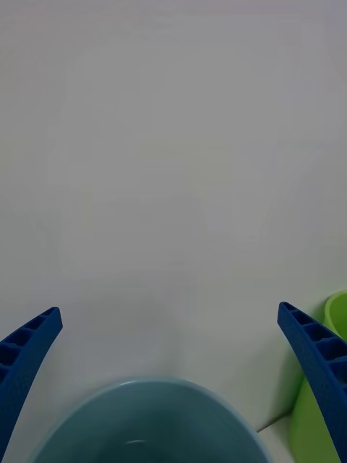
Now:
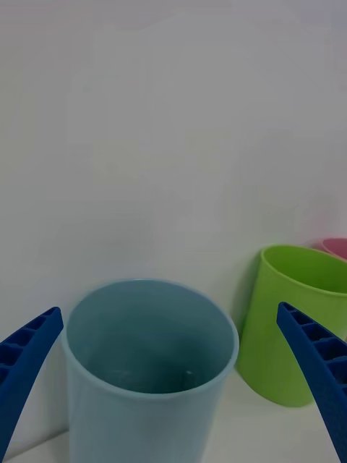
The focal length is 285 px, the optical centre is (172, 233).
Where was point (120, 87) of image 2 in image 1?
[86, 103]
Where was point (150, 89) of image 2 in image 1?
[142, 100]
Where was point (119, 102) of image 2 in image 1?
[87, 129]
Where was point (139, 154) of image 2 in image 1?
[132, 205]
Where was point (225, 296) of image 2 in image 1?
[270, 362]
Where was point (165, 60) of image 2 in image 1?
[165, 47]
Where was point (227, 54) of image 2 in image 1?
[276, 23]
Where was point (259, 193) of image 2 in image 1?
[322, 230]
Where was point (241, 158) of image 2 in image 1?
[297, 185]
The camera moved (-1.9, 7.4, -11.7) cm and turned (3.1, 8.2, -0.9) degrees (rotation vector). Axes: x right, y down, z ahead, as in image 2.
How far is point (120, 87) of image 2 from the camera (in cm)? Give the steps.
Match in image 1: (86, 103)
Lens distortion: small
With the camera's turn undone = (86, 103) rotated by (-3.1, -8.2, 0.9) degrees = (44, 113)
Parallax in x = 44 - 120 = -76 px
Pixels from centre = 44 - 172 = -128 px
Depth = (focal length × move right - pixels from centre × move ahead) / parallax = (285 × (-1.9) - (-128) × (-11.7)) / (-76) = (-541.5 - 1497.6) / (-76) = -2039.1 / (-76) = 26.8 cm
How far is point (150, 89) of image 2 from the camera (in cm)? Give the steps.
Match in image 1: (142, 100)
Lens distortion: small
With the camera's turn undone = (142, 100) rotated by (-3.1, -8.2, 0.9) degrees = (103, 115)
Parallax in x = 103 - 150 = -47 px
Pixels from centre = 103 - 172 = -69 px
Depth = (focal length × move right - pixels from centre × move ahead) / parallax = (285 × (-1.9) - (-69) × (-11.7)) / (-47) = (-541.5 - 807.3) / (-47) = -1348.8 / (-47) = 28.7 cm
